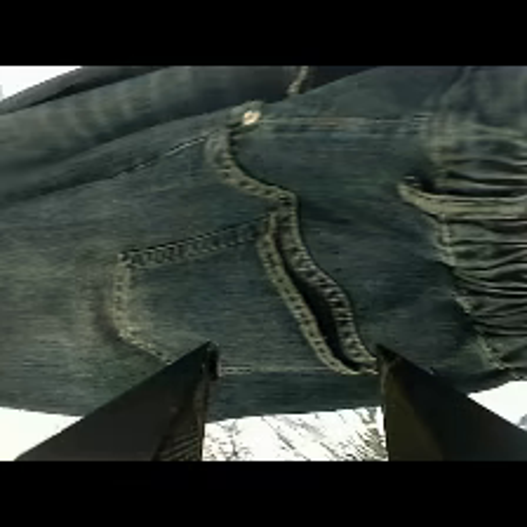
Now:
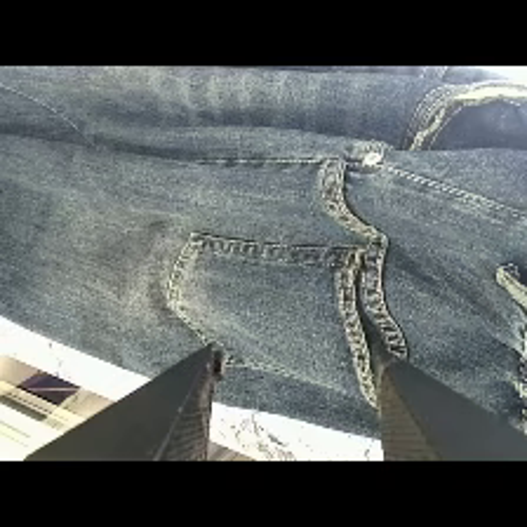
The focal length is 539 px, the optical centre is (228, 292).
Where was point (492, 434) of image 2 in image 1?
on the gripper
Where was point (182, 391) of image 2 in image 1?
on the gripper
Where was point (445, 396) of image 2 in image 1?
on the gripper
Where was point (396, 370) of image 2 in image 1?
on the gripper
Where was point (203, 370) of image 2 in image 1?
on the gripper
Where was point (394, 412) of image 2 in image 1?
on the gripper
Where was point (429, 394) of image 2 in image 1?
on the gripper
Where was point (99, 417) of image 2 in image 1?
on the gripper
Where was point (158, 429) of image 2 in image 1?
on the gripper
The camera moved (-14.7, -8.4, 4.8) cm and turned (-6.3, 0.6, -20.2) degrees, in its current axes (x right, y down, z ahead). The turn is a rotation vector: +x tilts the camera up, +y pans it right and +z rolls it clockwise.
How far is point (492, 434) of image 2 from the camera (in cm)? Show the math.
Match in image 1: it moves with the camera, so can't triangulate
Depth by eye ≈ 10.8 cm
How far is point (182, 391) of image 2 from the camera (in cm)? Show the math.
Match in image 1: it moves with the camera, so can't triangulate
Depth by eye ≈ 13.0 cm
